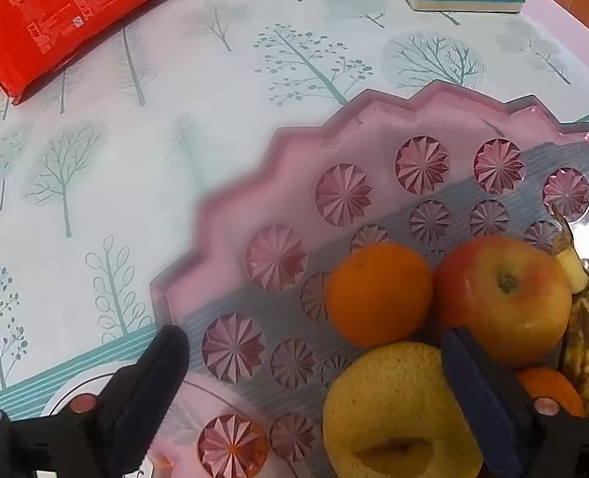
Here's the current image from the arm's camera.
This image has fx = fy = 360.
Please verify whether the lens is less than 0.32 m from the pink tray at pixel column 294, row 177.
Yes.

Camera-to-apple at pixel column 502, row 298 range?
0.120 m.

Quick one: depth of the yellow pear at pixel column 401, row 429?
0.104 m.

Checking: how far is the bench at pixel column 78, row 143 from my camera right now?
0.266 m.

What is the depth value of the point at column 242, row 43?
0.290 m.

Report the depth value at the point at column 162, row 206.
0.227 m.

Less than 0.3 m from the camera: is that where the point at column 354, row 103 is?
Yes.

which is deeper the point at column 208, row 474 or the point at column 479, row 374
The point at column 208, row 474.

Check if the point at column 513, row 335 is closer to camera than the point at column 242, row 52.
Yes.

